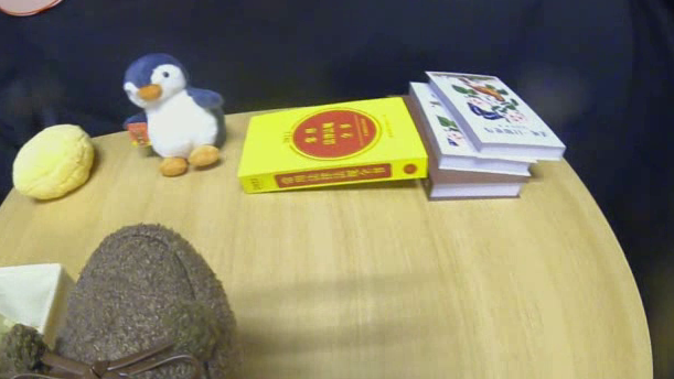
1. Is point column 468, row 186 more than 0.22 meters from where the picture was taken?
Yes
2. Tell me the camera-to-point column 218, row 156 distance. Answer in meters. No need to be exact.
0.56
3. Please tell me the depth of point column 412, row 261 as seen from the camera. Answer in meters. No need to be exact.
0.43
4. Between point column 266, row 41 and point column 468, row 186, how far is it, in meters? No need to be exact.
0.46
